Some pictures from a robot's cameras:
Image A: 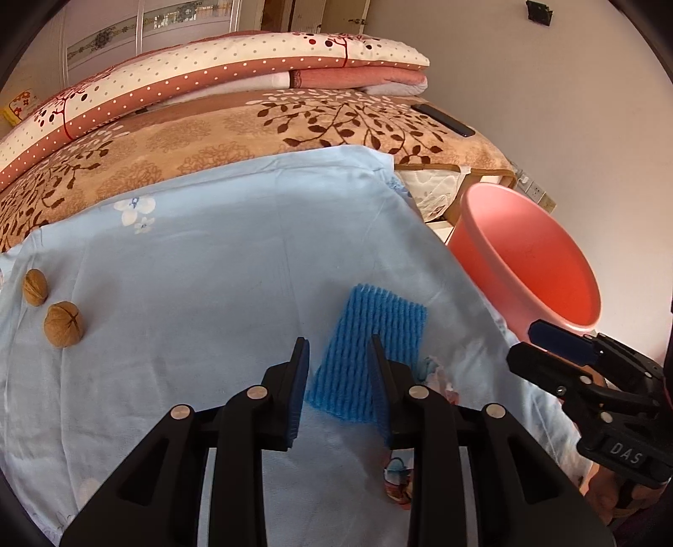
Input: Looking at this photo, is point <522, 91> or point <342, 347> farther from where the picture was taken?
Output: point <522, 91>
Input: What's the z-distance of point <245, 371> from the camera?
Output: about 139 millimeters
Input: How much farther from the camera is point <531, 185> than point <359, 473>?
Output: about 870 millimeters
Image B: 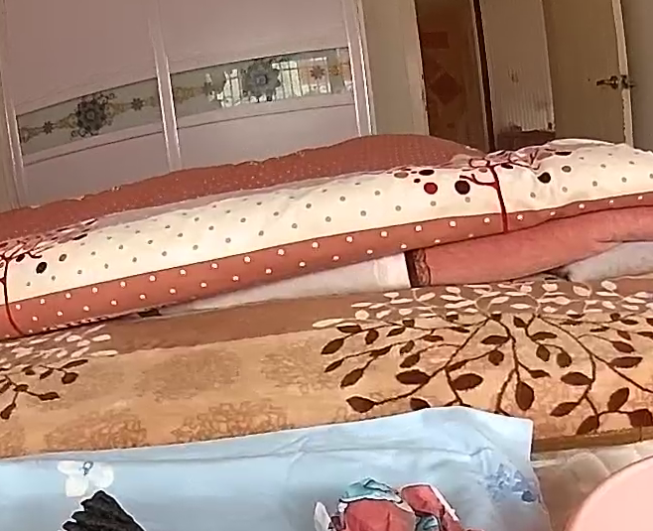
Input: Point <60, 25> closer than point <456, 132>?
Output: yes
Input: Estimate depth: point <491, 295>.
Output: about 659 millimeters
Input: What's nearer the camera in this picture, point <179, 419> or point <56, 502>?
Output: point <56, 502>
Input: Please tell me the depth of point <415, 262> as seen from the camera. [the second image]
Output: about 702 millimeters
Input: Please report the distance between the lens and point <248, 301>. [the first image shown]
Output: about 169 millimeters
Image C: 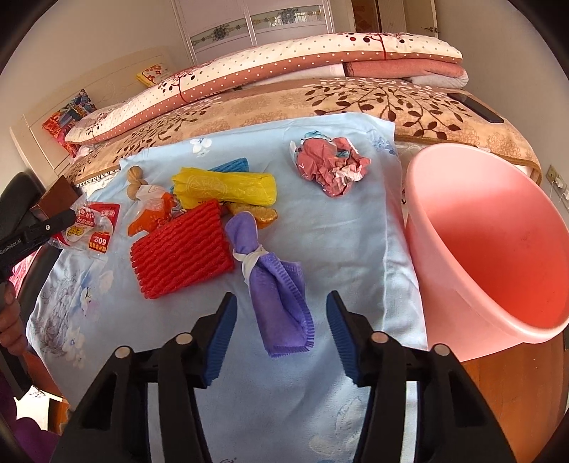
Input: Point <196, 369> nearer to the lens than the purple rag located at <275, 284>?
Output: yes
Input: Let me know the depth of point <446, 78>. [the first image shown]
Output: about 1202 millimeters
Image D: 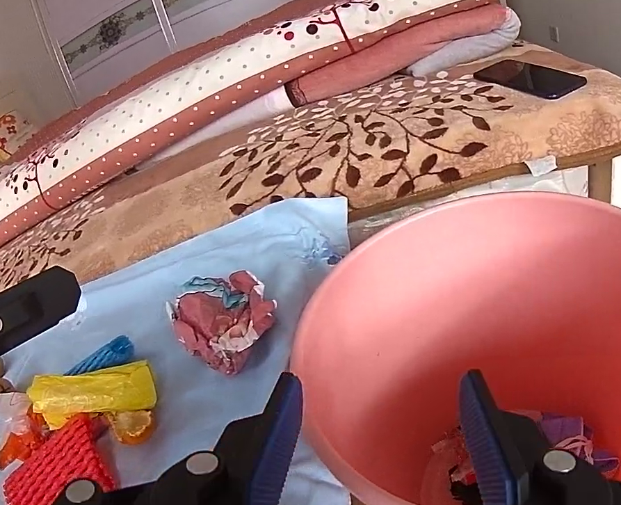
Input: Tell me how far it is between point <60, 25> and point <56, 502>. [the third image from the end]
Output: about 2861 millimeters
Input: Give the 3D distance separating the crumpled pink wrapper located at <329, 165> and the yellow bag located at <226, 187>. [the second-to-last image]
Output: about 94 millimeters
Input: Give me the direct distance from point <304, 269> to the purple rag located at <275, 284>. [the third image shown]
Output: about 41 millimeters
